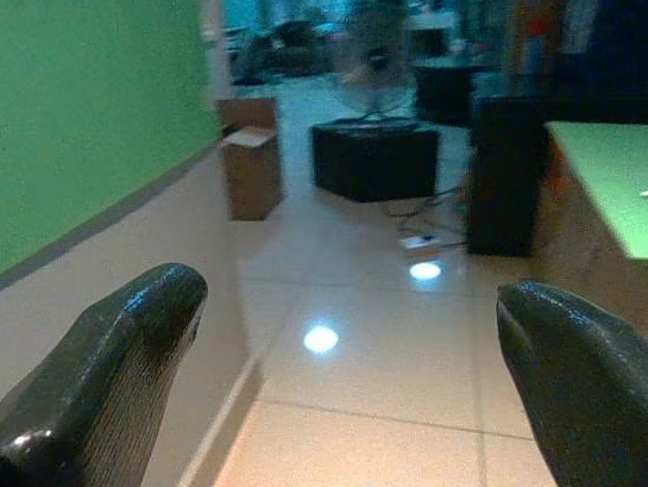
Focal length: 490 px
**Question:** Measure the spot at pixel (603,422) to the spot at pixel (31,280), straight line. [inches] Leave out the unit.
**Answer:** 20.7

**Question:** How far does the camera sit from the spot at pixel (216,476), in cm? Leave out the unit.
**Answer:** 94.0

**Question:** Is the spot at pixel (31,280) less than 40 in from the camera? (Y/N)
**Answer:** Y.

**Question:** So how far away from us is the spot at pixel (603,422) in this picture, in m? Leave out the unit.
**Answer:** 0.070

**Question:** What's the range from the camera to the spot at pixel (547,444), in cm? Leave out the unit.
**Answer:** 8.5

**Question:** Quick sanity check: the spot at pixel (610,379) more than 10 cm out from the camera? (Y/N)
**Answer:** N.

